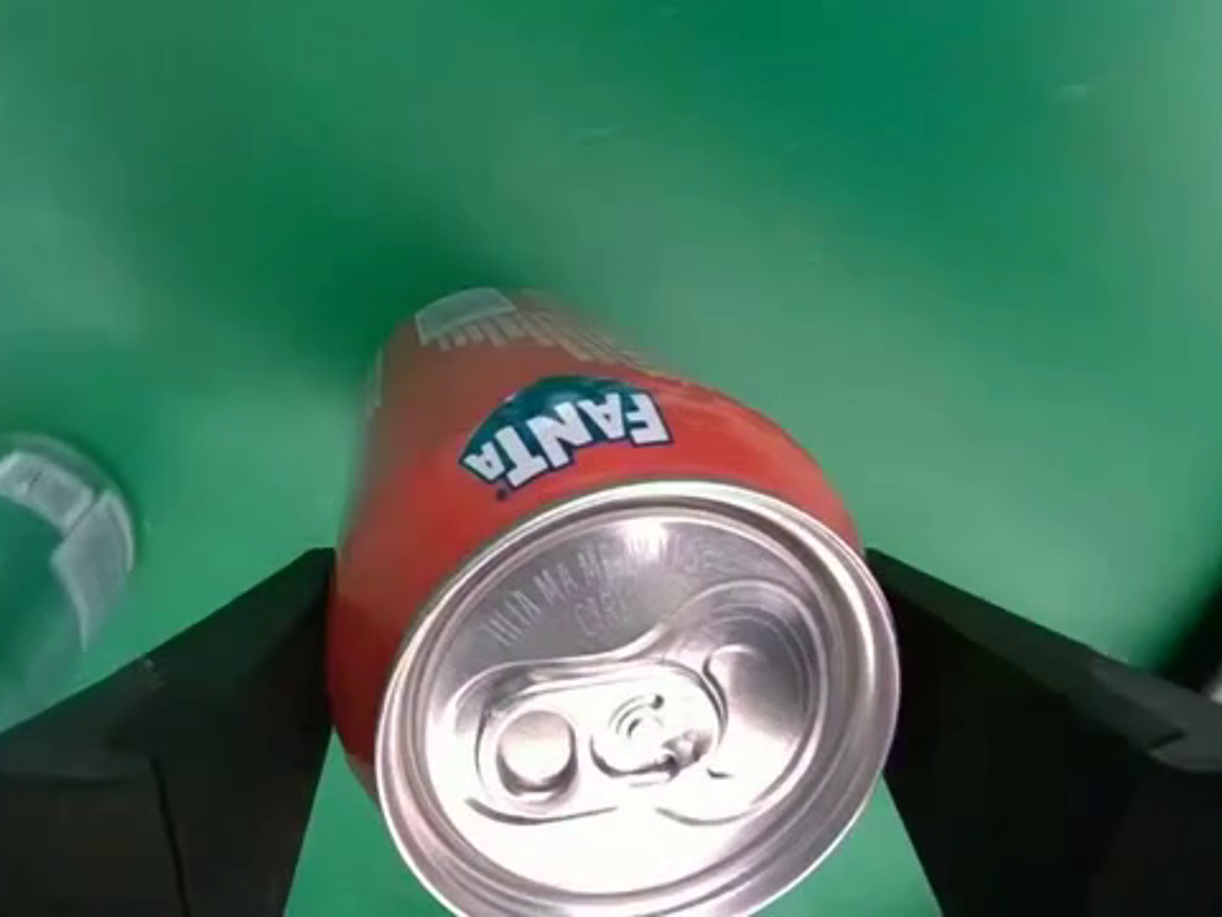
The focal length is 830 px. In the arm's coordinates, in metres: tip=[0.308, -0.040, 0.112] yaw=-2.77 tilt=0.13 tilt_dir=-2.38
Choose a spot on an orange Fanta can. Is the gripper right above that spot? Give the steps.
Orange Fanta can: at (602, 640)
Where the gripper would land: (613, 593)
Offset right in the image ≈ -0.008 m
Offset up in the image ≈ 0.010 m (measured in the arm's xy plane; from this camera angle, the point appears below the landing spot)
Image right, in the arm's axes = (cos(yaw), sin(yaw)) = (cos(-2.77), sin(-2.77)) = (-0.932, -0.363)
Image up, in the arm's axes = (-sin(yaw), cos(yaw)) = (0.363, -0.932)
Move = offset right * image right + offset up * image up = -0.008 * (-0.932, -0.363) + 0.010 * (0.363, -0.932) = (0.011, -0.006) m
Goal = tip + move = (0.308, -0.040) + (0.011, -0.006) = (0.319, -0.046) m
Distance to move = sqrt(0.011^2 + (-0.006)^2) = 0.013 m
Lined up (within 0.02 m)? 0.013 < 0.02, so yes
